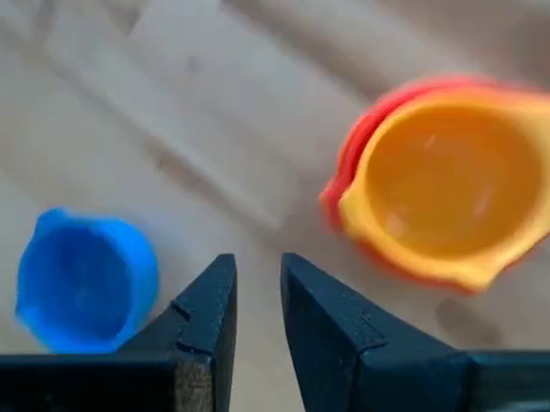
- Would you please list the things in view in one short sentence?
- There is a blue cup, a yellow-orange cup nested in a red one, and black gripper fingers over a wood-look surface.
- What's the depth of the yellow cup @ column 453, row 180 in this frame (centimetres)?
- Roughly 17.3 centimeters
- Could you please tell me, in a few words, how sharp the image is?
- Rather blurry and low in detail
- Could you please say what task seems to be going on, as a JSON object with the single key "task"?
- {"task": "stacking or nesting colourful cups with a gripper"}
